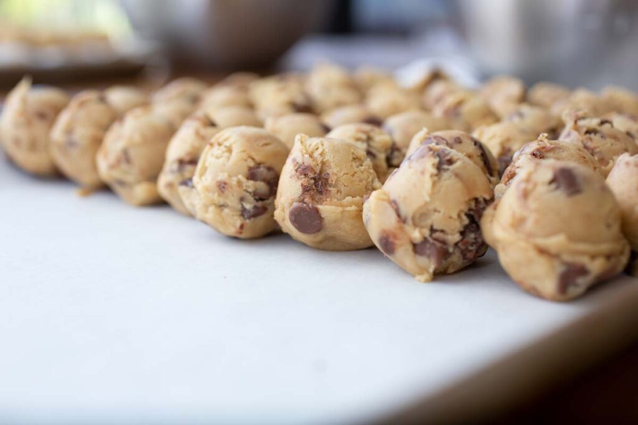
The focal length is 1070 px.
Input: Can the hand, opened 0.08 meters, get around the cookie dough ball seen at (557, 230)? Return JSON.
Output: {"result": true}
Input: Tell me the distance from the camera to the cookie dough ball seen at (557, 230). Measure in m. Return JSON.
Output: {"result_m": 0.288}
